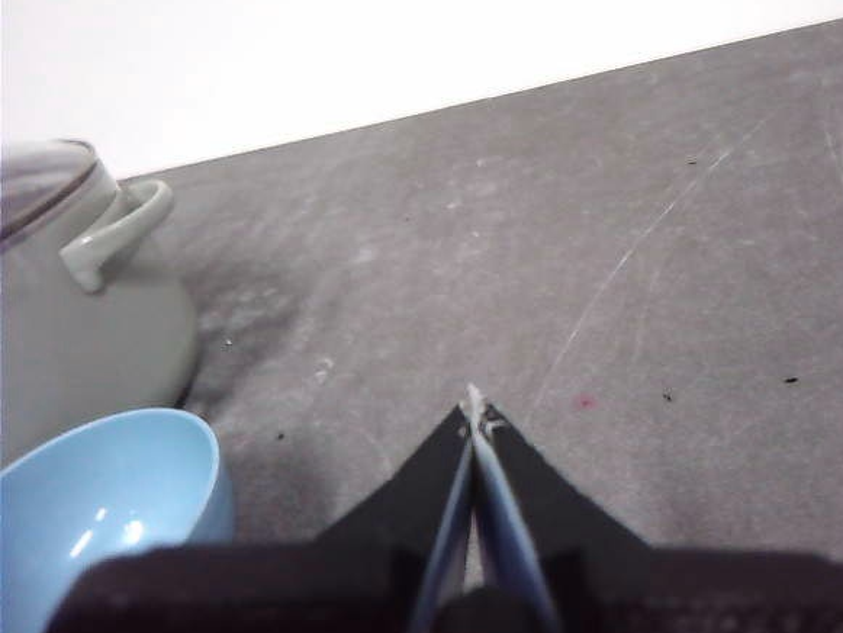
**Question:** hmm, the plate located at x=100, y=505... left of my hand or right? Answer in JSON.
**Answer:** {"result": "left"}

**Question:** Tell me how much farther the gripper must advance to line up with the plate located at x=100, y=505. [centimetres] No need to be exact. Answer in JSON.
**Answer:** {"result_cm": 12}

